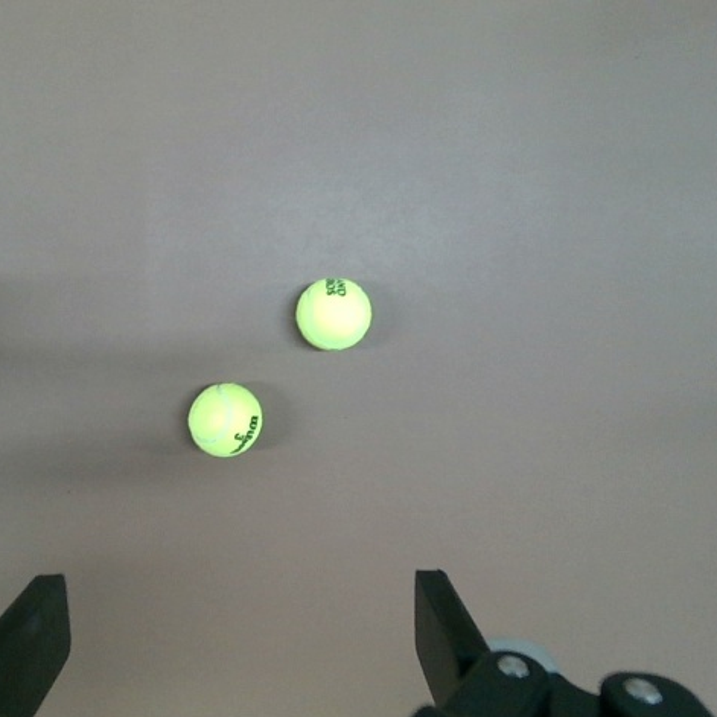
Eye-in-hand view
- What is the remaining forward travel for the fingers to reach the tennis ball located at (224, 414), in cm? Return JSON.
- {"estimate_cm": 35.9}
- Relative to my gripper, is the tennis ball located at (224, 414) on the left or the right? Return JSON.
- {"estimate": "left"}
